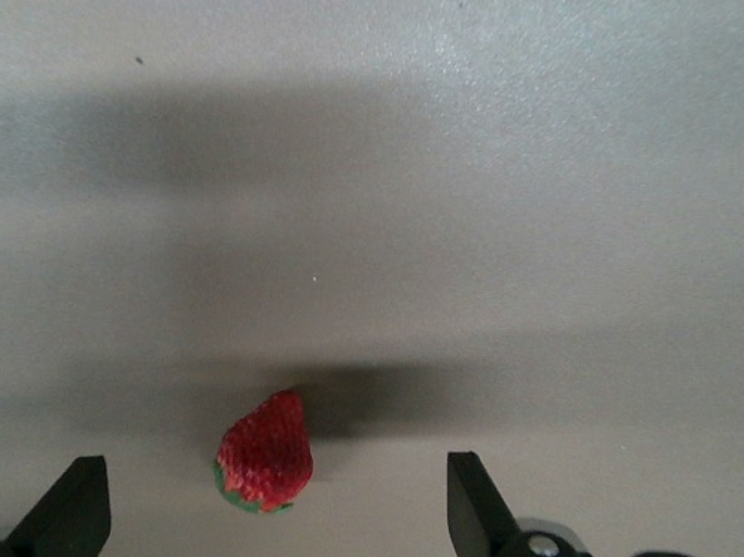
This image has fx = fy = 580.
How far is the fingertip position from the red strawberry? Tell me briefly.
Around 1.4 centimetres, I'd say.
